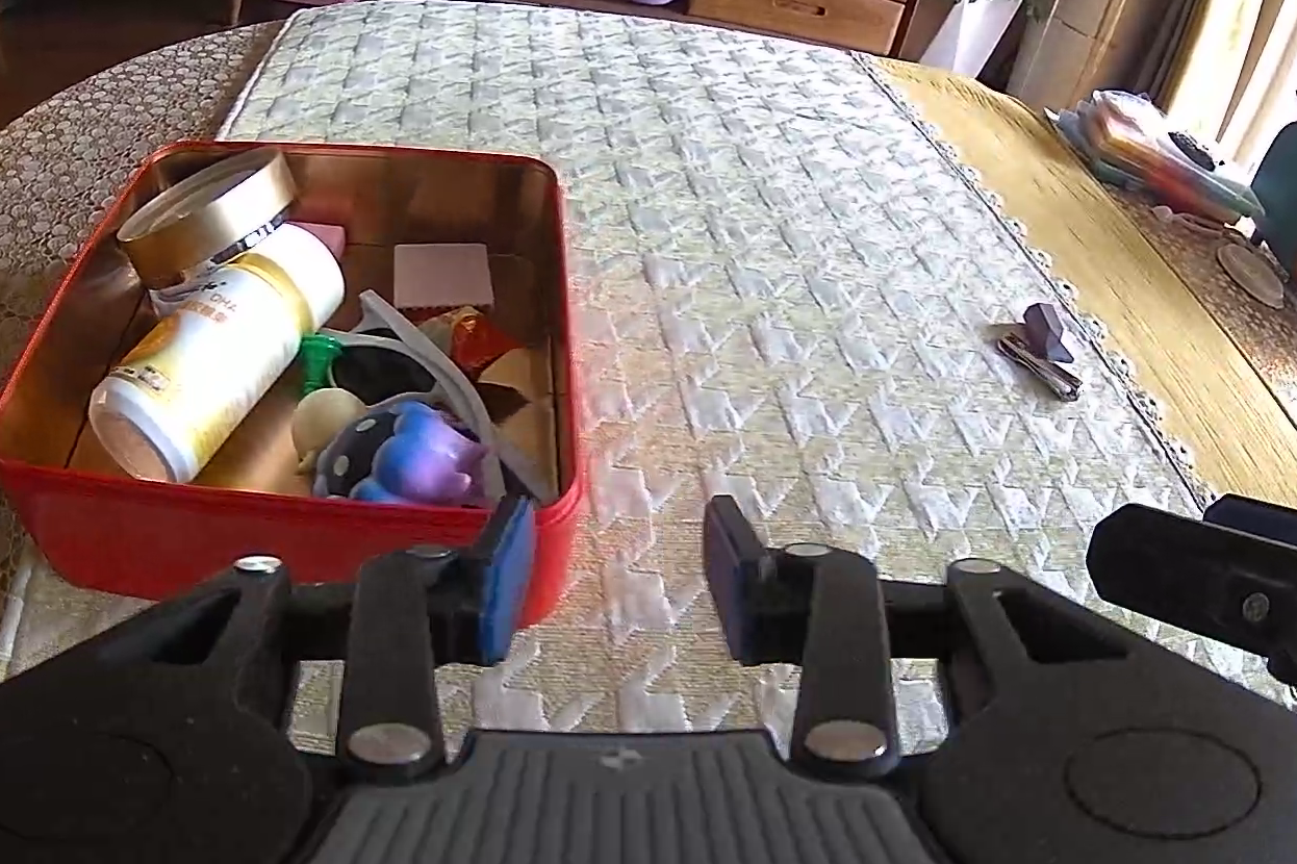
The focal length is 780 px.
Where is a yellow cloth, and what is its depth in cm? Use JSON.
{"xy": [1096, 247], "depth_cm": 50.8}
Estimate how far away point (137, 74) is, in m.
0.47
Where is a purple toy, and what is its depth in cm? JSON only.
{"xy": [417, 456], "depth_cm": 20.8}
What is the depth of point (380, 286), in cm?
33.2
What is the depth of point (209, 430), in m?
0.23
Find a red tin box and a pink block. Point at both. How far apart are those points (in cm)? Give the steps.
Red tin box: pixel (282, 534), depth ≈ 18.7 cm
Pink block: pixel (440, 275), depth ≈ 32.5 cm
Gap in the image plane ≈ 7.8 cm
Depth gap = 32.5 - 18.7 = 13.8 cm
Straight-line distance = sqrt(gap in the image plane^2 + depth gap^2) = sqrt(7.8^2 + 13.8^2) = 15.9 cm
